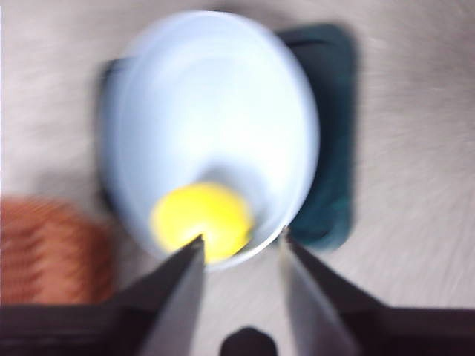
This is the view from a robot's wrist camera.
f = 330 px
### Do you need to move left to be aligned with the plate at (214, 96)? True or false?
True.

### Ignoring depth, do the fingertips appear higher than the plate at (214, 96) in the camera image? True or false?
False.

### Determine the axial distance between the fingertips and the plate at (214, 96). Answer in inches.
6.9 inches.

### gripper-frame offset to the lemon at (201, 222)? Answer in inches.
1.2 inches to the left / 1.6 inches down / 4.0 inches forward.

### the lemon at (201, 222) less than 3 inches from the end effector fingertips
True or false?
False.

